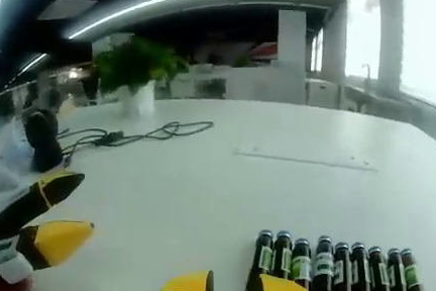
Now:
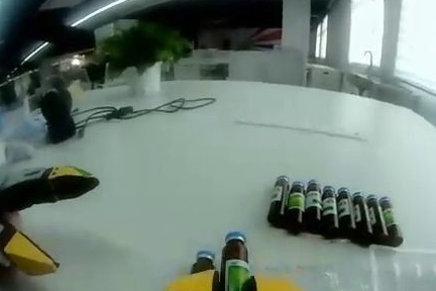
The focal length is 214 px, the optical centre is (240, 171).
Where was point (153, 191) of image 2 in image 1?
[141, 247]
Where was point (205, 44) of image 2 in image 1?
[201, 59]
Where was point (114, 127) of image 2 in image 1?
[103, 156]
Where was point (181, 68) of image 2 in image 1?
[177, 83]
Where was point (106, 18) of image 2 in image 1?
[103, 31]
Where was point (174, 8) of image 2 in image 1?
[170, 22]
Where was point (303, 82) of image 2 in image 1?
[302, 99]
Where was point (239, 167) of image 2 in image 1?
[238, 216]
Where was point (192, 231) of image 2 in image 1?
out of view
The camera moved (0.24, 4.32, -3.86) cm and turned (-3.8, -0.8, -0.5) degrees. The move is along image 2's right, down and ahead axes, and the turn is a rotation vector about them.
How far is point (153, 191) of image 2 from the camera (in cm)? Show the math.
Match in image 1: (141, 247)
Lens distortion: too large to triangulate
Depth ≈ 24.9 cm
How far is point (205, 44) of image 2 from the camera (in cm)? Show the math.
Match in image 1: (201, 59)
Lens distortion: too large to triangulate
Depth ≈ 454.3 cm
